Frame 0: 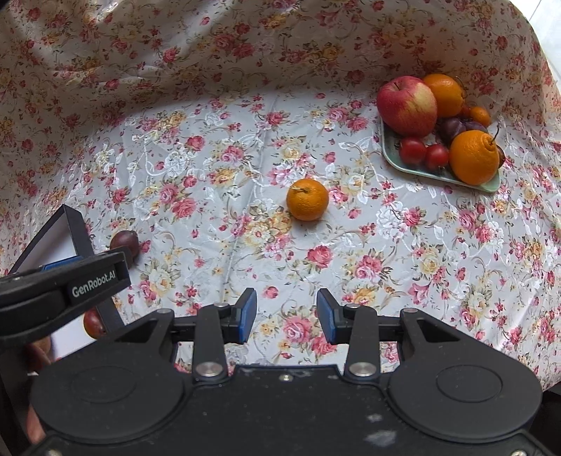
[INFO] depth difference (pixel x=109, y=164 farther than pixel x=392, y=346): 0.078 m
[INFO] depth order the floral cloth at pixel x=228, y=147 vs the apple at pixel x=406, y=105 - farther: the floral cloth
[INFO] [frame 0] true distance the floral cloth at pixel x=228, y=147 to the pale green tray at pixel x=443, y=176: 0.268 m
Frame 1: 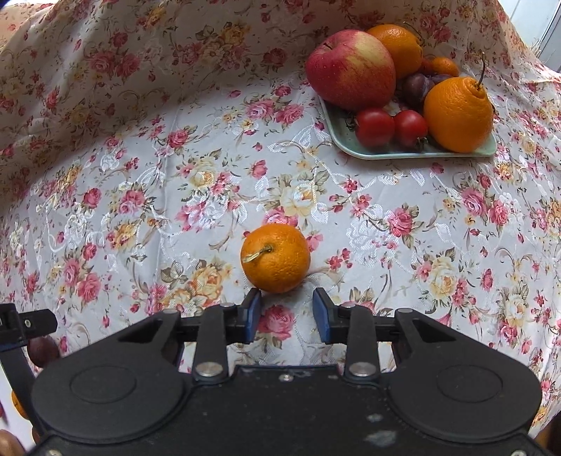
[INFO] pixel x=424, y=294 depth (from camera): 0.163 m
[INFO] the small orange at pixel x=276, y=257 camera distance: 0.128 m
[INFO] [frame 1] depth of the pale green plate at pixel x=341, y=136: 0.205 m
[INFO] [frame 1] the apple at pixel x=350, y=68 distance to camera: 0.163 m
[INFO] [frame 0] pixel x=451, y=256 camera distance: 0.257 m
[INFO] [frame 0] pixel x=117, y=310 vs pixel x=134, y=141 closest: pixel x=117, y=310
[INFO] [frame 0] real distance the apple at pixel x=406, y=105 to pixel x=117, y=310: 0.402 m
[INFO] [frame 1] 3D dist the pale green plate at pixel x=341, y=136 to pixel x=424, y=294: 0.139 m
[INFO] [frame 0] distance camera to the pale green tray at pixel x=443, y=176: 0.278 m
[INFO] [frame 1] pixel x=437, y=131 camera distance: 0.187 m
